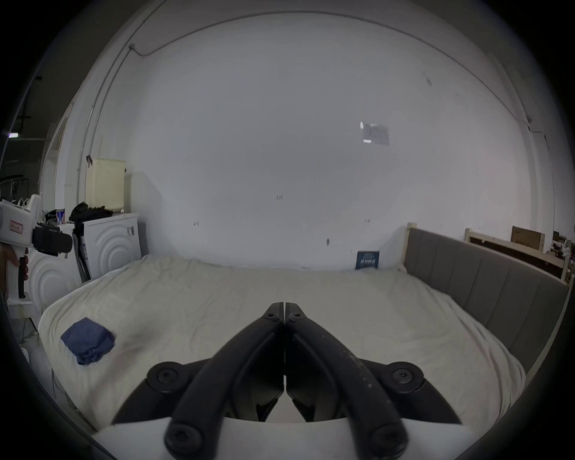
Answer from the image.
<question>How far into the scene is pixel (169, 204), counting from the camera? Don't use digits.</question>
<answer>one hundred seventeen centimetres</answer>
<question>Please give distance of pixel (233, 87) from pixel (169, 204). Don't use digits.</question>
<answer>one hundred eight centimetres</answer>
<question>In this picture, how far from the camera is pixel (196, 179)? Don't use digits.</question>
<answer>one hundred thirteen centimetres</answer>
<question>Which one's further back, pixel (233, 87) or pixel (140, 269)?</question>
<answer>pixel (233, 87)</answer>
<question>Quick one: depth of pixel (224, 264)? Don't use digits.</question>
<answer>one hundred twenty centimetres</answer>
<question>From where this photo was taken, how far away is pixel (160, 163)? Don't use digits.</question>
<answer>one hundred twelve centimetres</answer>
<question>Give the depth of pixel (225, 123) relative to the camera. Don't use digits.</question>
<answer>one hundred five centimetres</answer>
